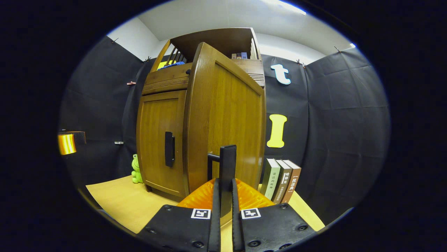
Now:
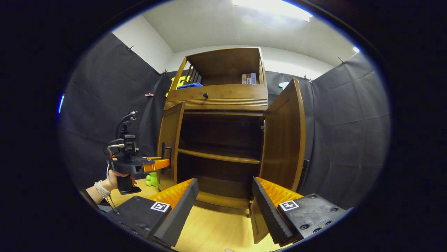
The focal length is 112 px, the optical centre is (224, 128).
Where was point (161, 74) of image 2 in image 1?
[144, 62]
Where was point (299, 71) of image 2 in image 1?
[292, 56]
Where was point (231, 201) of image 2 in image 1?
hidden
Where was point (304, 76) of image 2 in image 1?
[297, 60]
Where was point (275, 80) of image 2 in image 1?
[266, 62]
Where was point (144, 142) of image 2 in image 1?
[128, 135]
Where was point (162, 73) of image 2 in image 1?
[146, 60]
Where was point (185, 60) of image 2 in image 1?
[169, 42]
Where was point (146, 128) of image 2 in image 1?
[129, 119]
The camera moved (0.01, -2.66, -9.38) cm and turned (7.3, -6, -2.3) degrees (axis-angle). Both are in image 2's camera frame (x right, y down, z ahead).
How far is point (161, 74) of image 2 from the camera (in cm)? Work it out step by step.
In image 1: (144, 62)
Lens distortion: too large to triangulate
Depth by eye ≈ 123.1 cm
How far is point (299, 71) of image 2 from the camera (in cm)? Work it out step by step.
In image 1: (292, 56)
Lens distortion: too large to triangulate
Depth by eye ≈ 111.9 cm
